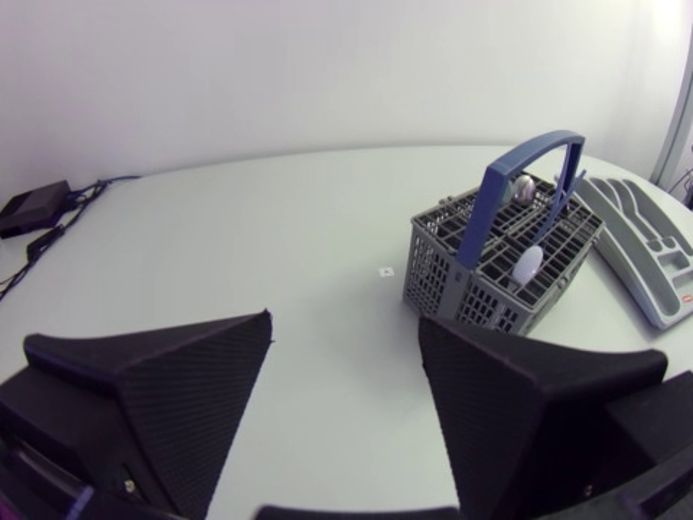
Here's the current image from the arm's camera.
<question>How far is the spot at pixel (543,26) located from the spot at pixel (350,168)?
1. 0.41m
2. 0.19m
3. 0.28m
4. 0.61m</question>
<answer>4</answer>
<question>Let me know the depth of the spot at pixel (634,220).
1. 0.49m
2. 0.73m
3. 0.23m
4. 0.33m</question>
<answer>1</answer>
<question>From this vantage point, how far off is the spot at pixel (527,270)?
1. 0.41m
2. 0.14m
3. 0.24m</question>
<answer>3</answer>
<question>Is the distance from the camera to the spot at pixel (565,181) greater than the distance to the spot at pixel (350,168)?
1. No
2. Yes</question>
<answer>1</answer>
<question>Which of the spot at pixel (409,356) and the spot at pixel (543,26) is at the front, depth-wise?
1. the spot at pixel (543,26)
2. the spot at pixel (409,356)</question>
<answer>2</answer>
